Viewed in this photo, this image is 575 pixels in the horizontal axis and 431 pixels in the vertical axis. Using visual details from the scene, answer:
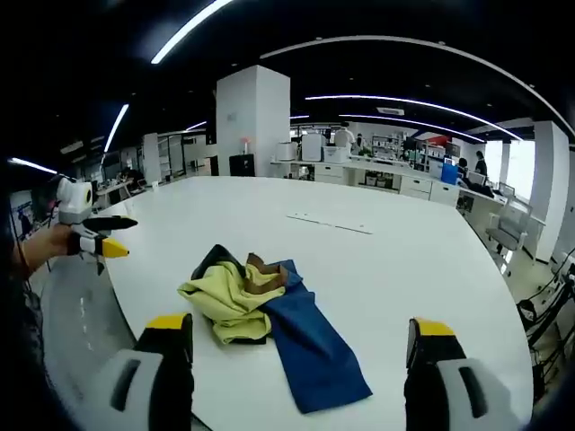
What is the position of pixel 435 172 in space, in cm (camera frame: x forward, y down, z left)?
(214.6, -85.4, -203.4)

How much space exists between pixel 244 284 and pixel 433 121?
7.378 meters

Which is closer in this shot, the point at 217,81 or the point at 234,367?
the point at 234,367

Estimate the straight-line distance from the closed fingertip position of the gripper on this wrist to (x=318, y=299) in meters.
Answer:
0.191

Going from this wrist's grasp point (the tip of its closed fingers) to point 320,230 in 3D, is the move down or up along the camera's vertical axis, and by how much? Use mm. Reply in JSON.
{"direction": "up", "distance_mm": 57}

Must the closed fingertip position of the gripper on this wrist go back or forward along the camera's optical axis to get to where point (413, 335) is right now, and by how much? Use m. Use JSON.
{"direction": "back", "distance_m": 0.051}

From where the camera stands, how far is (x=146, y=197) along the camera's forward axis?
43.68 inches

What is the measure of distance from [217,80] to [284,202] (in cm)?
350.7

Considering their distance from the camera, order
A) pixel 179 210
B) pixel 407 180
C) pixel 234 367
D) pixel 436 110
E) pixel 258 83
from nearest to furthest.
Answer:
pixel 234 367 < pixel 179 210 < pixel 407 180 < pixel 258 83 < pixel 436 110

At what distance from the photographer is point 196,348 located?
0.669 feet

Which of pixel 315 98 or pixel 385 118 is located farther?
pixel 385 118

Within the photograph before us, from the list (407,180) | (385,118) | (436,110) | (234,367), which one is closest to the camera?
(234,367)

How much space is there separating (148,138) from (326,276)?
6.984 meters

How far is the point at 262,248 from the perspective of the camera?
464 mm

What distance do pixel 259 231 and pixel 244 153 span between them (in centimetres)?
260.3

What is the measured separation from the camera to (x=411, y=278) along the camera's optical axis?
0.339 metres

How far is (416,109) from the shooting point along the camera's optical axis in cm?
413.1

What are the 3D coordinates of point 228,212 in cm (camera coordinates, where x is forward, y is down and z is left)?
(70.7, -7.3, 26.6)

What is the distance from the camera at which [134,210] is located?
820 millimetres

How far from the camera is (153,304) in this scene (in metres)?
0.264

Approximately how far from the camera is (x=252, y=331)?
236mm

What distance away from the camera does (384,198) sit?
87.7 cm

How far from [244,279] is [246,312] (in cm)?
5.3

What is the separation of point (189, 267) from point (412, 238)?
614mm

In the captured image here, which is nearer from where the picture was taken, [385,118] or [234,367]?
[234,367]

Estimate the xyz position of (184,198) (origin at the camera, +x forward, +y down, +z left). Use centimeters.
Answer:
(93.7, -18.3, 63.9)

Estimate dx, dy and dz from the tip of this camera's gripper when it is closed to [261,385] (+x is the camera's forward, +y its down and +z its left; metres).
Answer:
(0.040, 0.129, 0.053)
